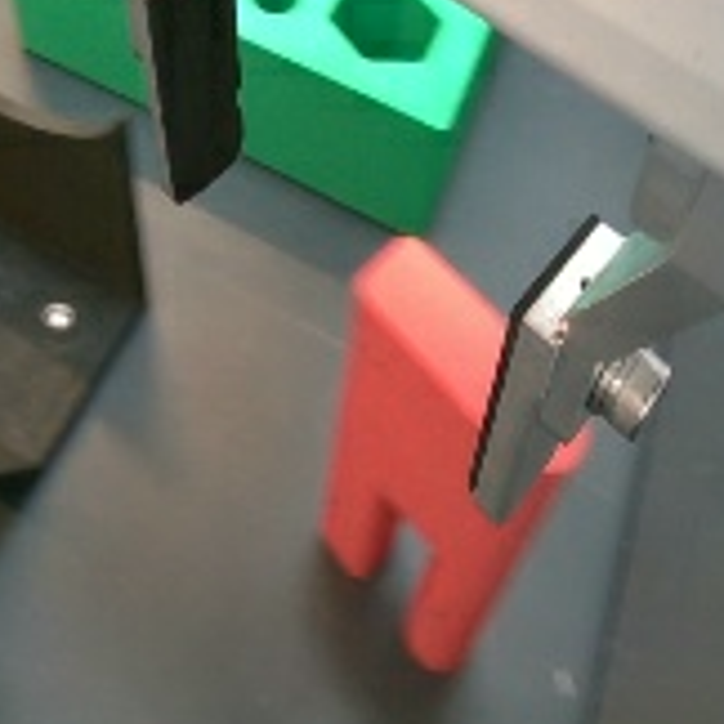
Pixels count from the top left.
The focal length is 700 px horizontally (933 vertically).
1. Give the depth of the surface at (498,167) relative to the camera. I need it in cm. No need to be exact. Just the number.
37
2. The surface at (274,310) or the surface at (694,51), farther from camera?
surface at (274,310)
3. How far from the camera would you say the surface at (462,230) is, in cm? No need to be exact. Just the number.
35
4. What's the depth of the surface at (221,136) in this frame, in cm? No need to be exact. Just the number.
16
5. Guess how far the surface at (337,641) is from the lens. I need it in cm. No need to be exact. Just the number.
24
